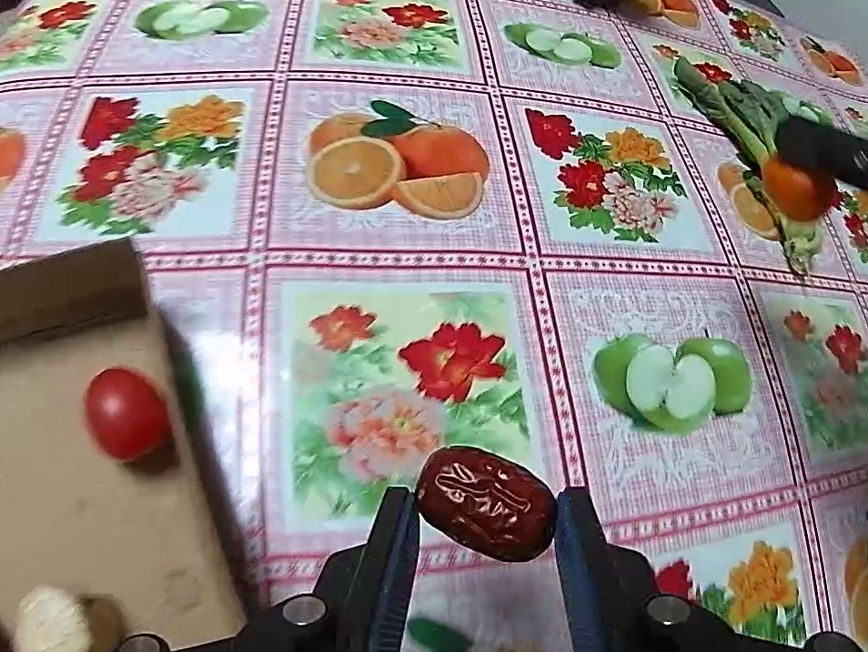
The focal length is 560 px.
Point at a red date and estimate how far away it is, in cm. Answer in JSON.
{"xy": [474, 495], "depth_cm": 11.5}
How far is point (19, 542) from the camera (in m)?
0.140
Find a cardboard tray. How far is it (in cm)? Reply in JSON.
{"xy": [14, 459], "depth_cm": 15.1}
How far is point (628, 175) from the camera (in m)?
0.300
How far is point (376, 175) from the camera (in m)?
0.253
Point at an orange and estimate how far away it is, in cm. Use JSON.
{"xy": [358, 171], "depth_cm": 25.1}
